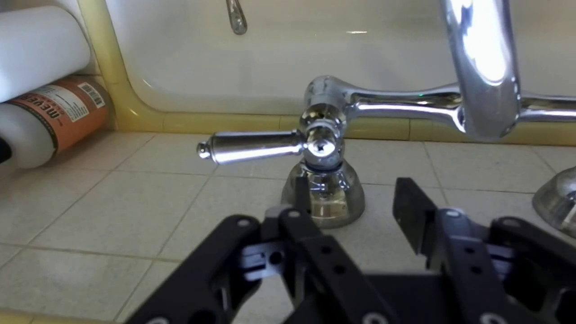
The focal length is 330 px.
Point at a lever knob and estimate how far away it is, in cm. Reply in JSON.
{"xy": [256, 145], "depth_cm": 18.6}
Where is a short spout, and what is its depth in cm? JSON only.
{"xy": [488, 72], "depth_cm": 16.0}
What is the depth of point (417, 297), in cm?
8.6
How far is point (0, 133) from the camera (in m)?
0.30
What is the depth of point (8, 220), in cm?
28.3
